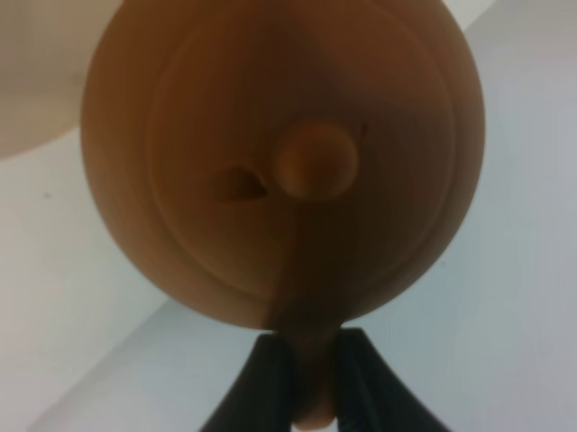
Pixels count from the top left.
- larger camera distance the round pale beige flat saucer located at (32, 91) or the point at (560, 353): the point at (560, 353)
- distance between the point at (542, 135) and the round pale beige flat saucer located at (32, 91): 30.9 cm
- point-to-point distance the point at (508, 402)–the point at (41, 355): 33.5 cm
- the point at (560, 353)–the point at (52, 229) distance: 34.8 cm
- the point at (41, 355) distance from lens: 37.6 cm
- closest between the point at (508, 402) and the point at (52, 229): the point at (52, 229)
